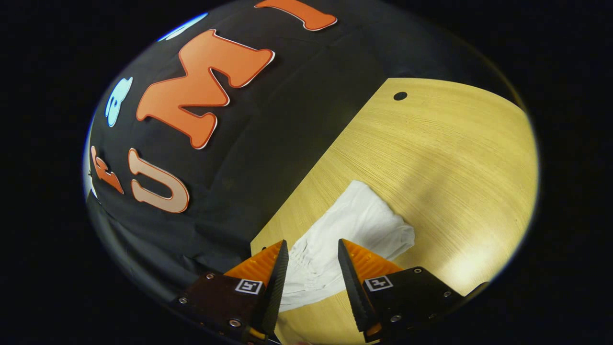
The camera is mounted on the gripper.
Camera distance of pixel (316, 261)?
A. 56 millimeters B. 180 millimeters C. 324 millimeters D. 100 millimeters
C.
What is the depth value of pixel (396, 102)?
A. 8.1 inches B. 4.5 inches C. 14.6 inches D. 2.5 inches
C.
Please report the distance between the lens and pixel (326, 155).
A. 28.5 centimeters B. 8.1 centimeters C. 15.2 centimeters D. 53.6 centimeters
D.
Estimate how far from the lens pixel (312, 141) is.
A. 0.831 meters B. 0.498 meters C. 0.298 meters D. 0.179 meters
B.
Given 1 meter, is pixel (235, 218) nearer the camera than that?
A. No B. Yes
B.
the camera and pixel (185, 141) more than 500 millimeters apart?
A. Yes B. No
B.
